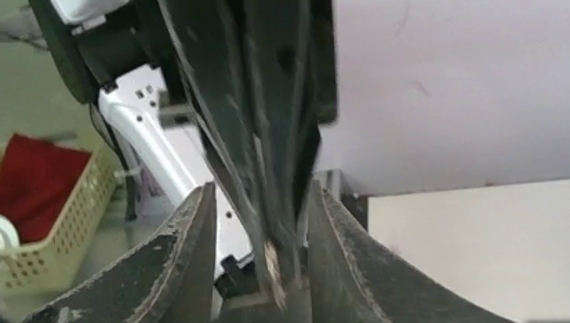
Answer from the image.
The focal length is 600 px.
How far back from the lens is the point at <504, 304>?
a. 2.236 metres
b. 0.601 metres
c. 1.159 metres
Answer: b.
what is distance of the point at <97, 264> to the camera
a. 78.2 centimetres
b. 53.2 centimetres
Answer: a.
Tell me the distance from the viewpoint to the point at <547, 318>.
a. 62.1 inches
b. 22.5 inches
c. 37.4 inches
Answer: b.
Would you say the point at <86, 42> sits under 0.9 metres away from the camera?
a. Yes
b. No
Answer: a.
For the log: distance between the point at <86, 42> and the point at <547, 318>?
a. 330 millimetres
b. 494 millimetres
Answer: b.
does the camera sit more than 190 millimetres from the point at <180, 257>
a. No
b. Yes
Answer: a.
